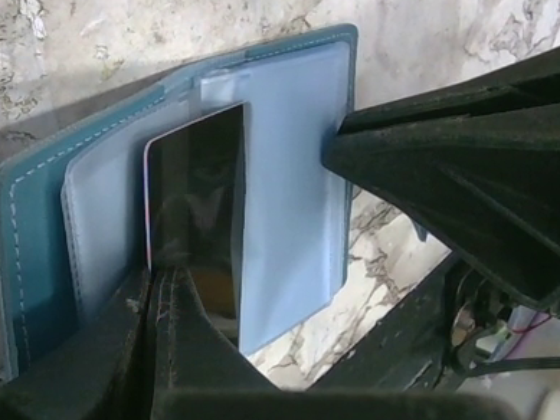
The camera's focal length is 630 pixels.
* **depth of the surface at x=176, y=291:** 12.2 centimetres
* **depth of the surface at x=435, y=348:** 39.4 centimetres
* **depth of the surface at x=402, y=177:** 20.3 centimetres
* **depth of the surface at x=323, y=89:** 20.4 centimetres
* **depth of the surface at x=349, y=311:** 28.9 centimetres
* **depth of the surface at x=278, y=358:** 25.0 centimetres
